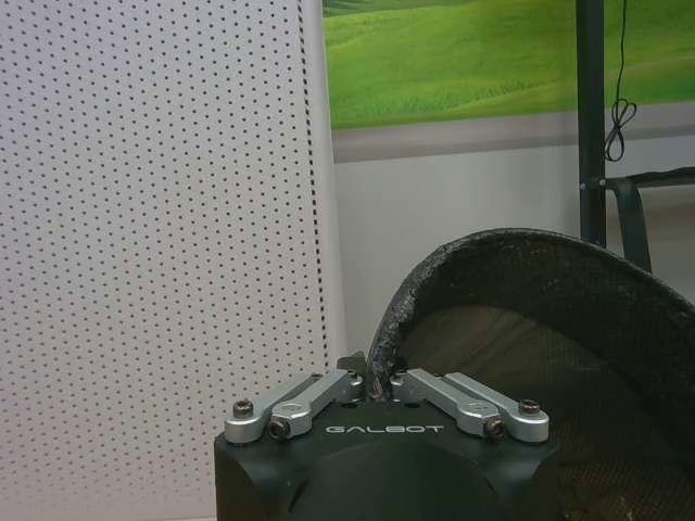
[request] Looking at this photo, what's the depth of point (47, 223)? I need it in m.
[reply] about 0.598 m
[request] 0.46 m: is point (630, 17) farther than that from the camera? (Y/N)
[reply] Y
[request] Find which of point (449, 51) and point (58, 357) lies farther from the camera.
[reply] point (449, 51)
[request] what depth is point (320, 251) at
I need it in m.
[reply] about 0.610 m
